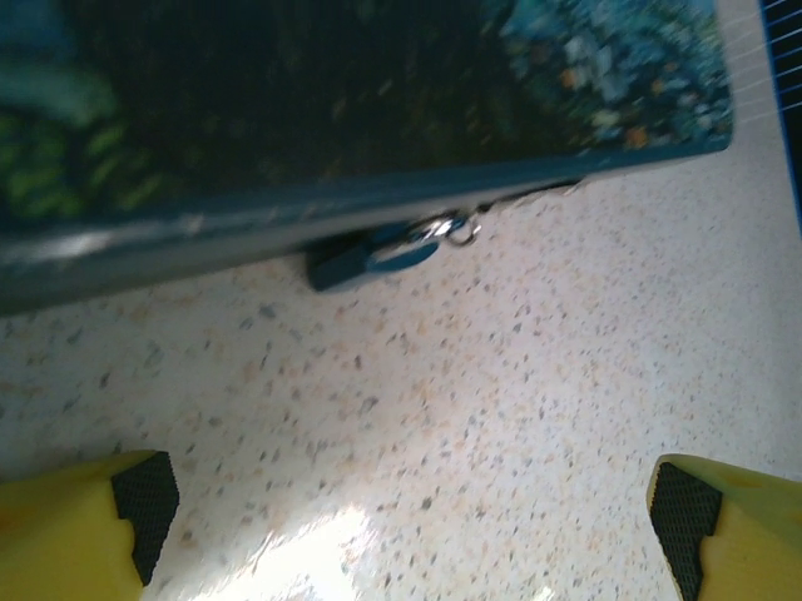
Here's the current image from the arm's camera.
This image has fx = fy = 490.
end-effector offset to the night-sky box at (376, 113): Left by 3 mm, up by 67 mm, back by 15 mm
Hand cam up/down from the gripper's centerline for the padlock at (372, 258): Up
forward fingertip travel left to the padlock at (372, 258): 39 mm
